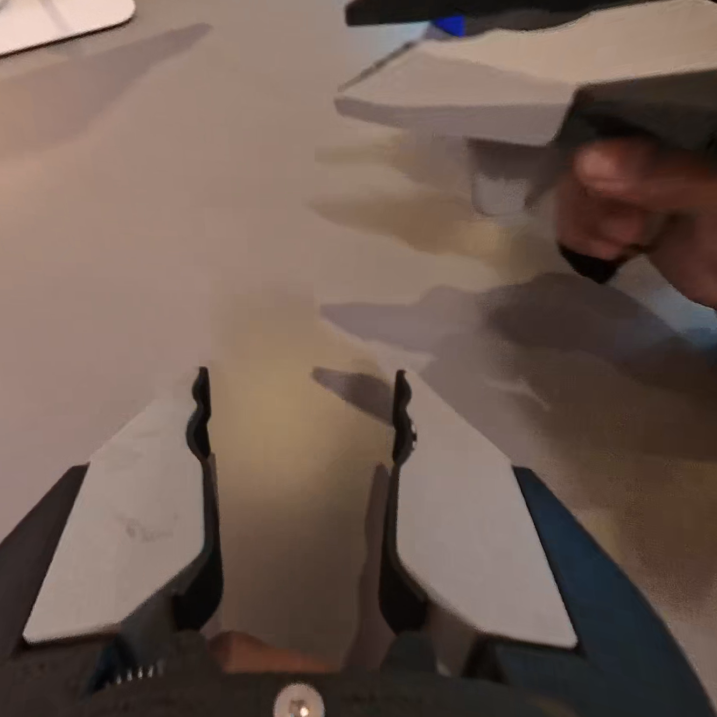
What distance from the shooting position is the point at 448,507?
8.2cm

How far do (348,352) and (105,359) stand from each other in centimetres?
11.0

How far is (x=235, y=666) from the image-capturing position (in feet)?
0.414

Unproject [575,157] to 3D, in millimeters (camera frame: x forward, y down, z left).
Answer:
(154, -61, -66)

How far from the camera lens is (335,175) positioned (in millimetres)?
277

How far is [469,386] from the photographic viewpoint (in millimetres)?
210

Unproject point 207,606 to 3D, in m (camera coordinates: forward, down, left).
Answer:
(0.067, 0.043, 0.026)

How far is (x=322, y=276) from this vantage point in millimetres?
231

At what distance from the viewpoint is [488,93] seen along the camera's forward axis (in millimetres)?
129

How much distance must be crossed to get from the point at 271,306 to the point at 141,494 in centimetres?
14.6

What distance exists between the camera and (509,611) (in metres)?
0.064

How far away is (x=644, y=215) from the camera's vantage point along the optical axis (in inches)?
7.23

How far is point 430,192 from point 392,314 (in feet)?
0.325

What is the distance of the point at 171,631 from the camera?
6.1 cm

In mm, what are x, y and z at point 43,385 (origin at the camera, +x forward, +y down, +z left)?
(168, 12, 134)

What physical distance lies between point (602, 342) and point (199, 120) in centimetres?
26.9
